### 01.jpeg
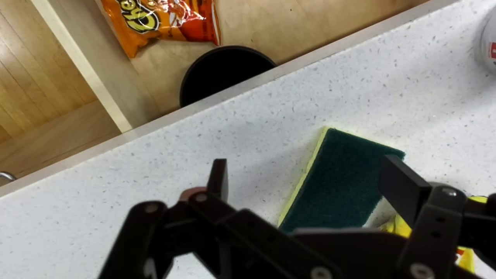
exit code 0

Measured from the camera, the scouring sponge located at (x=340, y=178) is 240 mm away.
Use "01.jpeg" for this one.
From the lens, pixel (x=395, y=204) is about 144 mm away.
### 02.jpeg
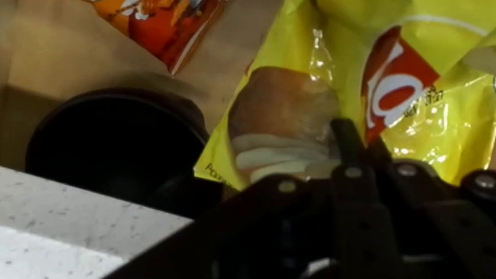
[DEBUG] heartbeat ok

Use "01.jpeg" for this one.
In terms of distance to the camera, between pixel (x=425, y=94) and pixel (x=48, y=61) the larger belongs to pixel (x=48, y=61).
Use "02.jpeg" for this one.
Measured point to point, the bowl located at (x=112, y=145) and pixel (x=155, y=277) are 215 mm apart.
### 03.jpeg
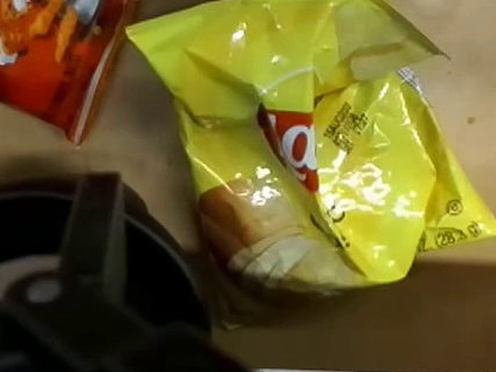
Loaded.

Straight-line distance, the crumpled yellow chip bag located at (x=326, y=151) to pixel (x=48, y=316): 244 mm.
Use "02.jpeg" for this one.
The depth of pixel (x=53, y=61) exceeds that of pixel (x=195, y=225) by 220 mm.
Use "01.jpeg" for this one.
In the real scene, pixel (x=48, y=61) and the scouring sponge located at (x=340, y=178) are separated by 1145 mm, point to point.
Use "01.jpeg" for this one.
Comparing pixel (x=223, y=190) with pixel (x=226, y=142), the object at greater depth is pixel (x=226, y=142).
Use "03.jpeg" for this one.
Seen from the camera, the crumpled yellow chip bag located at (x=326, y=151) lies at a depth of 346 mm.
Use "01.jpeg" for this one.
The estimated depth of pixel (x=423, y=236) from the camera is 84 mm.
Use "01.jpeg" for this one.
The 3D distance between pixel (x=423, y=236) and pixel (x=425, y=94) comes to 176 mm.
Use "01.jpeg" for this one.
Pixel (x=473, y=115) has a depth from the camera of 233 mm.
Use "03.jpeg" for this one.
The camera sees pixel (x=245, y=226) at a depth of 349 mm.
